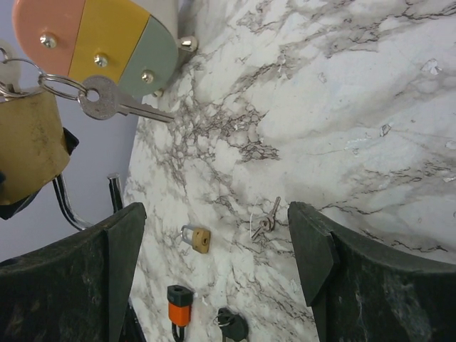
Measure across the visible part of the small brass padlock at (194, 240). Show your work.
True size ≈ 2.7 cm
Endpoints: (193, 248), (197, 227)
Size in the image = √((197 - 193)² + (248 - 227)²) = 21 px
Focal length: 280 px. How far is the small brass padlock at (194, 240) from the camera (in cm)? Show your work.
Depth = focal length × true size / size in the image = 280 × 2.7 / 21 = 36.0 cm
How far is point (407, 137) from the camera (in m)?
0.181
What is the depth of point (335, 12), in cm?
24.3
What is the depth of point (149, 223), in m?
0.553
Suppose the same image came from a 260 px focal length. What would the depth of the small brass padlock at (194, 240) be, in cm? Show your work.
Depth = focal length × true size / size in the image = 260 × 2.7 / 21 = 33.4 cm
